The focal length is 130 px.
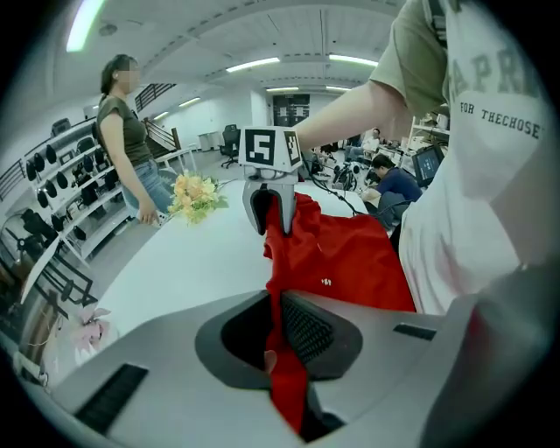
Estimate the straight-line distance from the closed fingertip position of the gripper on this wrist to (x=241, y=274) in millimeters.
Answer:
155

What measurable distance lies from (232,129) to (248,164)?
141.63 inches

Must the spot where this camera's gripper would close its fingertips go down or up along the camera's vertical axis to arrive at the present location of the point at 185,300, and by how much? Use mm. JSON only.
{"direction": "down", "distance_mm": 85}

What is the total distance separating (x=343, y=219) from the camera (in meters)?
0.310

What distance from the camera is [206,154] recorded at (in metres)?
4.858

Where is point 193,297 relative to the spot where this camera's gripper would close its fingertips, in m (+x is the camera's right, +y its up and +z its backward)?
(-0.159, -0.078, -0.088)

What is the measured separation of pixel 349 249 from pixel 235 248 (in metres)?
0.237

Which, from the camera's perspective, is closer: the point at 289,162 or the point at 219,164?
the point at 289,162

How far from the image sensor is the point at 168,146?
423.7 cm

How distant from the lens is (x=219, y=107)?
13.058 feet

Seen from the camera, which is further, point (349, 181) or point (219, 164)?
point (219, 164)

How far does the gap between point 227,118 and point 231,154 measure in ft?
8.751

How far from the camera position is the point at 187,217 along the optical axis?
36.2 cm

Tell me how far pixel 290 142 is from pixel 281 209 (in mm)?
115

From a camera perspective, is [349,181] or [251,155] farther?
[349,181]

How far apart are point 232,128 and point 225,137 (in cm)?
29.9

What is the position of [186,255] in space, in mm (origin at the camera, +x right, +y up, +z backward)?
(-208, -71, -266)

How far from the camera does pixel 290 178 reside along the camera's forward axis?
21.4cm

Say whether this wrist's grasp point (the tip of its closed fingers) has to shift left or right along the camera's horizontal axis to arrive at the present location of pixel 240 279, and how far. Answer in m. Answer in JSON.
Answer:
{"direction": "left", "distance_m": 0.077}

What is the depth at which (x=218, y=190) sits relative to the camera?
1.616 feet

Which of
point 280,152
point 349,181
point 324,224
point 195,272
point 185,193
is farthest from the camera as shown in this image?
point 349,181

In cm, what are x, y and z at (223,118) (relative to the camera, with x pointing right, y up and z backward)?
(-216.4, 428.9, -426.8)

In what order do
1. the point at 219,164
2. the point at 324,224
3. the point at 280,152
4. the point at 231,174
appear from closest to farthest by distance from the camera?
the point at 280,152 → the point at 324,224 → the point at 231,174 → the point at 219,164

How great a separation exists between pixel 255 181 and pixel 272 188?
35mm

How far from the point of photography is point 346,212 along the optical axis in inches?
14.95

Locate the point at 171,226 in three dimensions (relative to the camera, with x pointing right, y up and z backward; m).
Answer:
(-0.323, -0.006, -0.339)

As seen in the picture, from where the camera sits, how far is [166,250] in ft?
0.887
